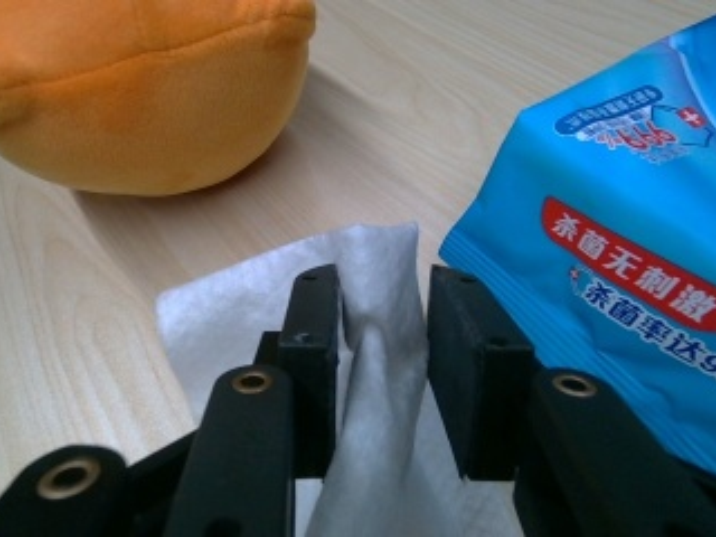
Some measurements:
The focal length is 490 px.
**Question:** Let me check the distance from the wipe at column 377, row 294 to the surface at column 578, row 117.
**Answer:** 2.9 inches

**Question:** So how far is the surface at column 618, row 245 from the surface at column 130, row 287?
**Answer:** 6.2 inches

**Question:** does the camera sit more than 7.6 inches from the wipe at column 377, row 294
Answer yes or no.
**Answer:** No

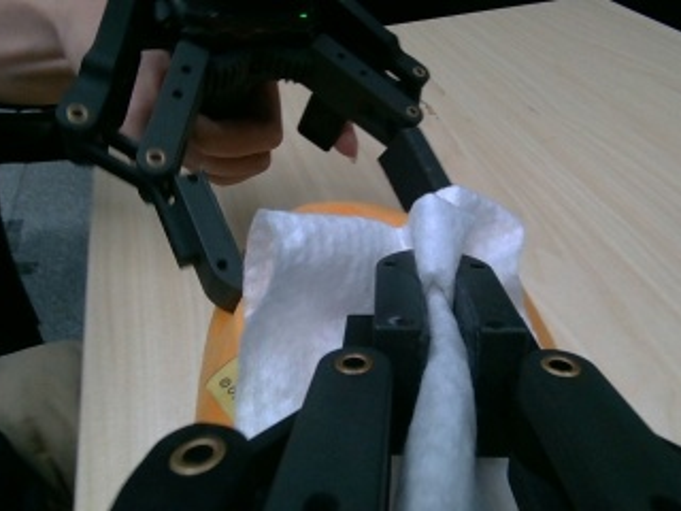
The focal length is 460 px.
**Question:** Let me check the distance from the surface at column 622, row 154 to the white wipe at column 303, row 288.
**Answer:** 12.7 inches

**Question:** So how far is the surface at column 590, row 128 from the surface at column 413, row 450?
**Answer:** 14.5 inches

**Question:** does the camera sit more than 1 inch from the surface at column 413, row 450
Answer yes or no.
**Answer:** Yes

